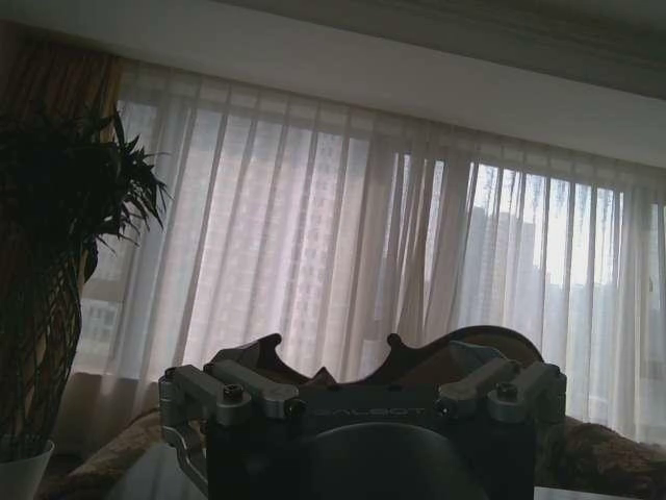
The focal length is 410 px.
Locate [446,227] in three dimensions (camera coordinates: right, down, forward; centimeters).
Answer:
(72.6, -17.2, 266.0)

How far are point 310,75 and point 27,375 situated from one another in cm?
191.6

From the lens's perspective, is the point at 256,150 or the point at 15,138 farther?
the point at 256,150

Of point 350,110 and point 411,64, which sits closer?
point 411,64

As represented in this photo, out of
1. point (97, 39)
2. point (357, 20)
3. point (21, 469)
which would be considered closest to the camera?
point (21, 469)

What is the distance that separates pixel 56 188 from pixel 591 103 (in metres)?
2.44

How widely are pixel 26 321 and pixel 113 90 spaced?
4.748 feet

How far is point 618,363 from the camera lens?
269.3 centimetres

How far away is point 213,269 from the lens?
2419 millimetres

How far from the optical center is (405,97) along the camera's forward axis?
227.7 centimetres

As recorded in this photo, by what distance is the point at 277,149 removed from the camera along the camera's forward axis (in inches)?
100.41

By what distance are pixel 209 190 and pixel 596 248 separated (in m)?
2.57

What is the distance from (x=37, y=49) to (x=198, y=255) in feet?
4.74

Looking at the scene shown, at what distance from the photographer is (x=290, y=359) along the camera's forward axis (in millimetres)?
2405

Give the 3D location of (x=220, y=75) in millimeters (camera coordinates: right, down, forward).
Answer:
(-670, -1041, 2381)

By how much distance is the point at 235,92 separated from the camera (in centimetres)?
255.8

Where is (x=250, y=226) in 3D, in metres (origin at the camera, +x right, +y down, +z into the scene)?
(-0.511, -0.166, 2.475)

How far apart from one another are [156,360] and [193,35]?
5.679 feet

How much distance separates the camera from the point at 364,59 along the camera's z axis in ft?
6.43

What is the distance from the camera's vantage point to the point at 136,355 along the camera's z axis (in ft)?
7.59

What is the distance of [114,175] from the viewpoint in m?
1.50

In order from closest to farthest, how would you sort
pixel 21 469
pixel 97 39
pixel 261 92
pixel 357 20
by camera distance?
pixel 21 469, pixel 357 20, pixel 97 39, pixel 261 92

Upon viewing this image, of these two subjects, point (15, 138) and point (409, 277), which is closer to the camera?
point (15, 138)
